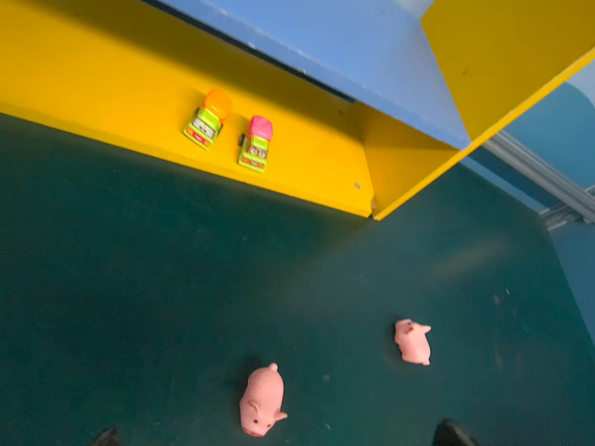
### To spot the figurine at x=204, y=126 near the beginning of an edge-to-edge sweep of the photo, should the sweep begin at the left or right edge?
(a) right
(b) left
b

### To shove the figurine toward the middle of the image, which side of it do you press on, left or right?
(a) right
(b) left
b

### If you index the photo as a matrix with rows counted from the top, does the pink pig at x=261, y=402 sit in a later row than the figurine?
(a) yes
(b) no
a

